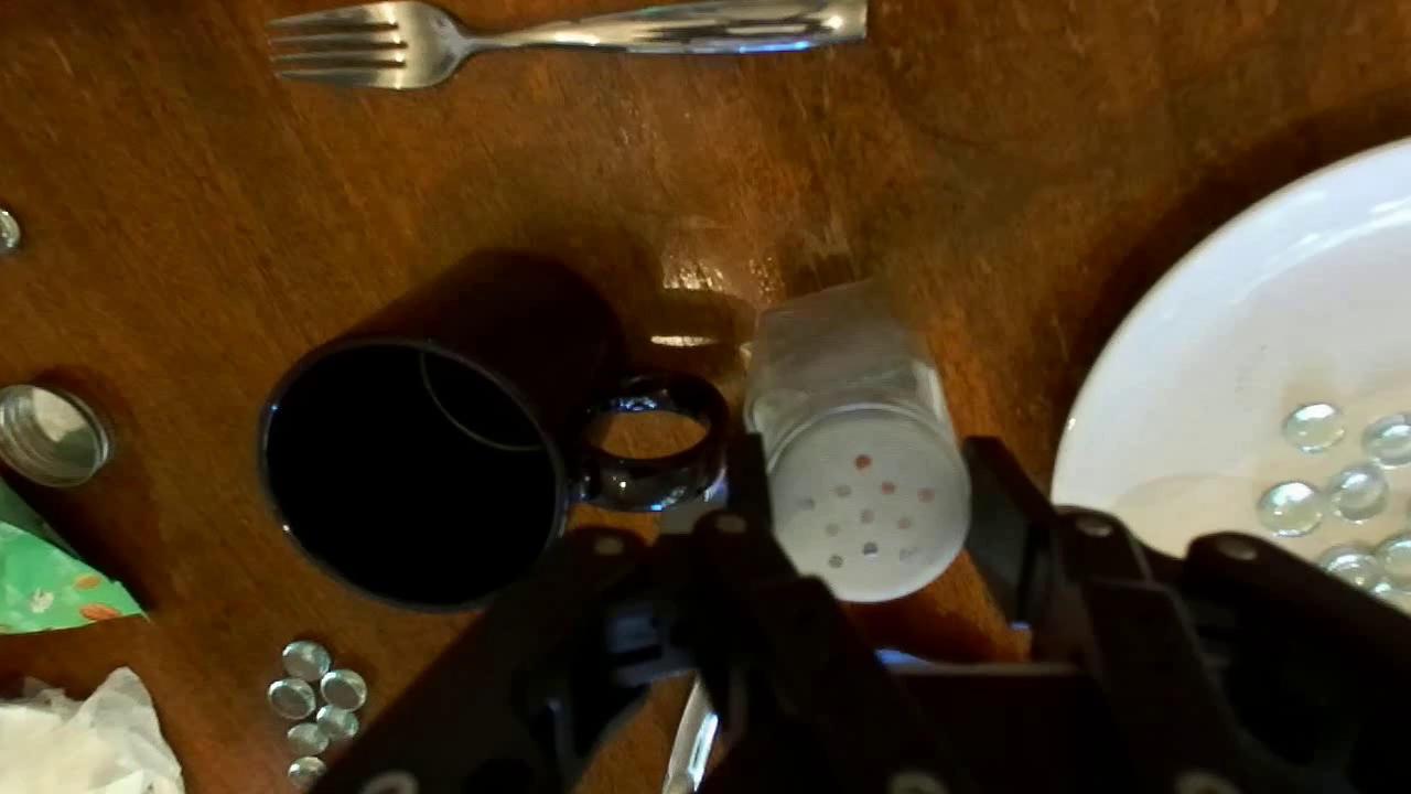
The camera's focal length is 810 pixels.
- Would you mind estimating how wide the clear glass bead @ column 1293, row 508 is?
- 2.3 centimeters
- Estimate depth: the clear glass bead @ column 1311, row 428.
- 27.6 centimeters
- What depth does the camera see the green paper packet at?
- 32.6 centimeters
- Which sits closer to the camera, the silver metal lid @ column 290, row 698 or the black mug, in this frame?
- the black mug
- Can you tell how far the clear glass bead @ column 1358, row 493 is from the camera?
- 28.3 centimeters
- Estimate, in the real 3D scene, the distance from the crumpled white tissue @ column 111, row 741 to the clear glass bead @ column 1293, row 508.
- 49.1 centimeters
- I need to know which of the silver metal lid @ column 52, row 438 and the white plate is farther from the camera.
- the silver metal lid
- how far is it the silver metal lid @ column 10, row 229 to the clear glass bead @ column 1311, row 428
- 45.9 centimeters
